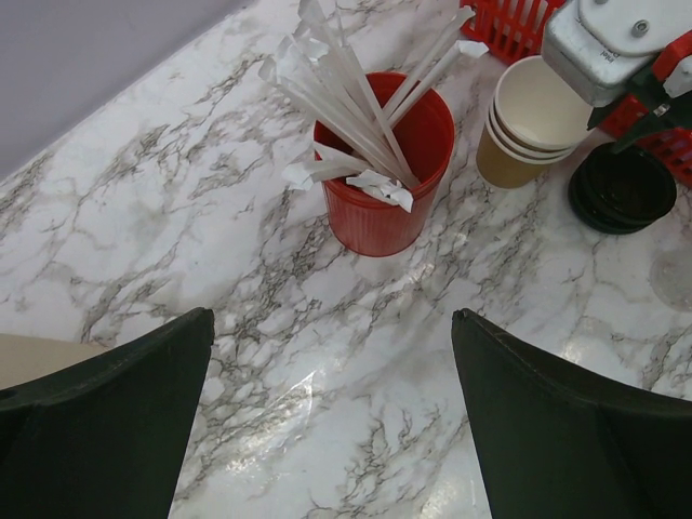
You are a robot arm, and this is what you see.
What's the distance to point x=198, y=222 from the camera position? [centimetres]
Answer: Estimated at 46.3 cm.
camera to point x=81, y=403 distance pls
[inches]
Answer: I'd say 3.0 in.
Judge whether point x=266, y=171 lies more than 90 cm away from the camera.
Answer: no
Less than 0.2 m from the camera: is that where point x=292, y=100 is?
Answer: no
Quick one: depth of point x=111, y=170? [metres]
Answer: It's 0.484 m away.
